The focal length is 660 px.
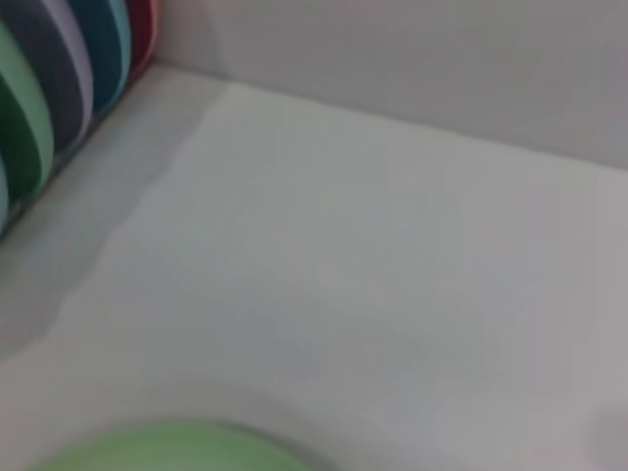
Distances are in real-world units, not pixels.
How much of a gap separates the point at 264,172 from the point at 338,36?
0.09 metres

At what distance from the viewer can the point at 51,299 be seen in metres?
0.35

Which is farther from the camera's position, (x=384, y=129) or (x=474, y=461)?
(x=384, y=129)

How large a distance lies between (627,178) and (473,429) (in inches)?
7.09

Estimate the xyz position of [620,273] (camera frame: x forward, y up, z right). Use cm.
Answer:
(34.0, -1.9, 15.8)

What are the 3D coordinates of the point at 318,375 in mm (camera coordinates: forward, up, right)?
(315, -67, 2)

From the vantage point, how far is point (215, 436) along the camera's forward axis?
29.7 cm

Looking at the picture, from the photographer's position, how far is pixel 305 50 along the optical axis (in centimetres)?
40.4

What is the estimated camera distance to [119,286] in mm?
354

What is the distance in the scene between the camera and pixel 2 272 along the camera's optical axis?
0.37 meters

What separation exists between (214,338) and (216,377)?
0.02m

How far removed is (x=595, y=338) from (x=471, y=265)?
0.07m

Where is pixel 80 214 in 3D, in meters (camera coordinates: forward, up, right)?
(0.384, 0.012, -0.134)

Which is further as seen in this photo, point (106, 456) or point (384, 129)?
point (384, 129)

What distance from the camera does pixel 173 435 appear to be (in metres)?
0.30

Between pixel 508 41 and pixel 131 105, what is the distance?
0.792 feet

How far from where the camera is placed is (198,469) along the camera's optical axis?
0.940 ft

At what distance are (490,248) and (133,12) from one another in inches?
9.27

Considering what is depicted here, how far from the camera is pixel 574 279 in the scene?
1.109 ft

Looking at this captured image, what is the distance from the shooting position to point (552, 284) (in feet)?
1.11
